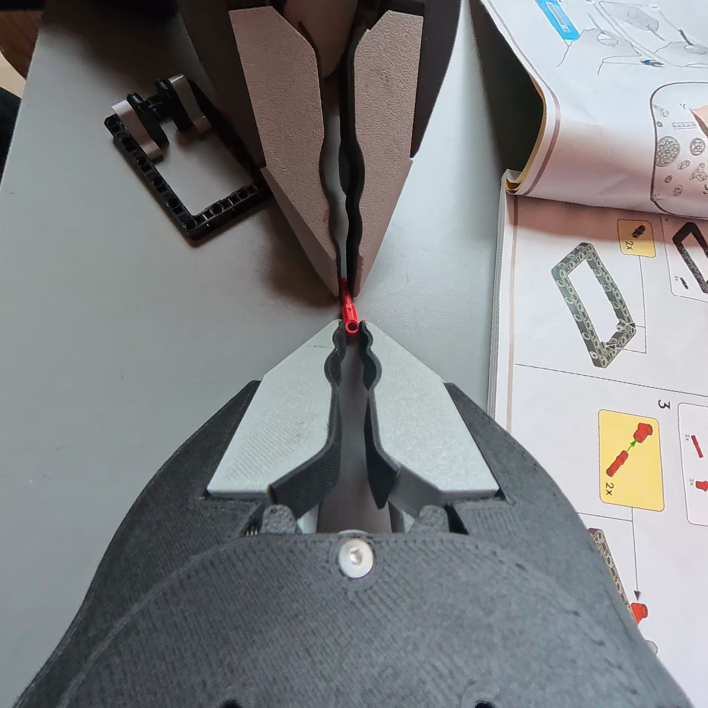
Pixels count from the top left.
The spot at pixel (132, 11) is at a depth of 8 inches.
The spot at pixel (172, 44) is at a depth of 7 inches.
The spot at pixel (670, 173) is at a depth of 6 inches.
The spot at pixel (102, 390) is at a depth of 6 inches.
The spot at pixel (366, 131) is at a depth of 4 inches.
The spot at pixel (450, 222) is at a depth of 7 inches.
